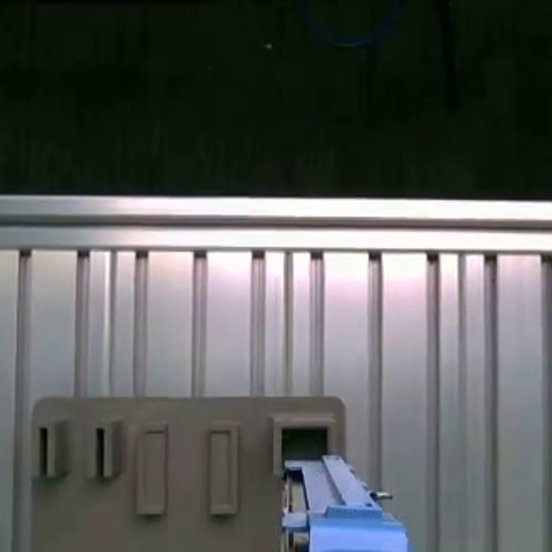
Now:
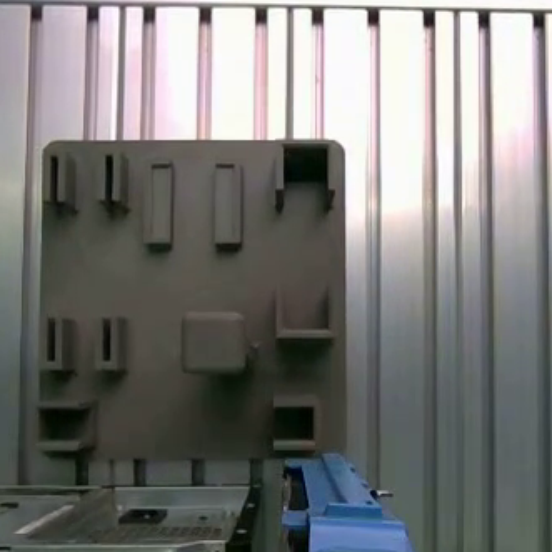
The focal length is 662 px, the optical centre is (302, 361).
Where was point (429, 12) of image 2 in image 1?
[433, 254]
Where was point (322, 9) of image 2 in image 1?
[322, 251]
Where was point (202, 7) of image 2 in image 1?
[197, 251]
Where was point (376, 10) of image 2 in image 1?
[377, 253]
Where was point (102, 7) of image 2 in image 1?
[93, 251]
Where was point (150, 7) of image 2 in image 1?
[143, 251]
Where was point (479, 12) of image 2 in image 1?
[485, 254]
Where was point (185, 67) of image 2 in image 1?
[180, 315]
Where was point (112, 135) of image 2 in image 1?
[104, 390]
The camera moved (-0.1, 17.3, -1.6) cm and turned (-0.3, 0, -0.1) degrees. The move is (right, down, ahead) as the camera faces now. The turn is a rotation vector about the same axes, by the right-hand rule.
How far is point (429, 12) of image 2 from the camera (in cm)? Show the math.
In image 1: (433, 254)
Lens distortion: small
Corrected for the turn = (433, 254) rotated by (0.3, 0, 0.1) degrees = (433, 251)
Parallax in y = 251 - 12 = 239 px
Pixels from centre = 251 - 361 = -110 px
Depth = (focal length × move down - pixels from centre × move ahead) / parallax = (662 × 17.3 - (-110) × (-1.6)) / 239 = (11452.6 - 176) / 239 = 11276.6 / 239 = 47.2 cm
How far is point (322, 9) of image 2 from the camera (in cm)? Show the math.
In image 1: (322, 251)
Lens distortion: small
Corrected for the turn = (322, 251) rotated by (0.3, 0, 0.1) degrees = (322, 247)
Parallax in y = 247 - 9 = 238 px
Pixels from centre = 247 - 361 = -114 px
Depth = (focal length × move down - pixels from centre × move ahead) / parallax = (662 × 17.3 - (-114) × (-1.6)) / 238 = (11452.6 - 182.4) / 238 = 11270.2 / 238 = 47.4 cm
